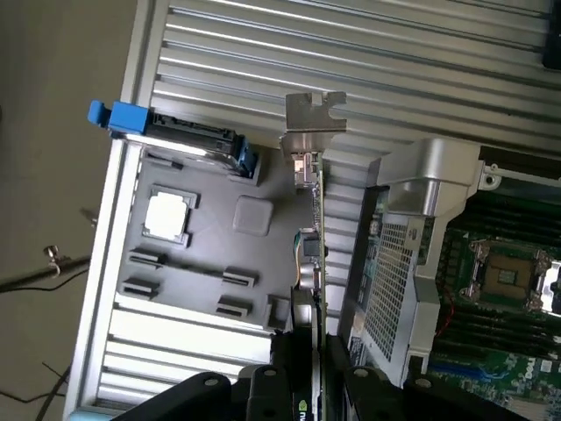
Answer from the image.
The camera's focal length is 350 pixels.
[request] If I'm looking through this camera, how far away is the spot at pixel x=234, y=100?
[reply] 16.3 in
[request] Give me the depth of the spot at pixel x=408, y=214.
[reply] 11.4 in
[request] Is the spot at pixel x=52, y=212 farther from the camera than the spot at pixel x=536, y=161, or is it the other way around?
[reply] the spot at pixel x=52, y=212
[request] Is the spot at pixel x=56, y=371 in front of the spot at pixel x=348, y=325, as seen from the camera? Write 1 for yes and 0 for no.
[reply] 0
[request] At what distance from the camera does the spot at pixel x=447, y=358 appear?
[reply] 15.7 in
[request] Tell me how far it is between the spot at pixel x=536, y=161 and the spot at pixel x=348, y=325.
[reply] 10.0 in
